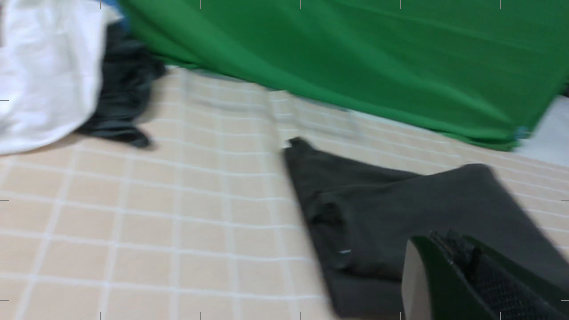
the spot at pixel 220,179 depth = 0.436 m
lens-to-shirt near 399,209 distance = 0.462 m
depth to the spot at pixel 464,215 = 0.492 m
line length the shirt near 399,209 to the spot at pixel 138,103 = 0.331 m
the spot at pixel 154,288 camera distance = 0.305 m
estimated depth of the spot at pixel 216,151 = 0.474 m
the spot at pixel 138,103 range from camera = 0.478 m
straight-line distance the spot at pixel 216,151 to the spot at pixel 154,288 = 0.203 m
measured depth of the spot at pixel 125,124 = 0.429 m
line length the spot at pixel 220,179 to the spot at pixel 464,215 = 0.298 m
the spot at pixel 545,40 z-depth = 0.689 m
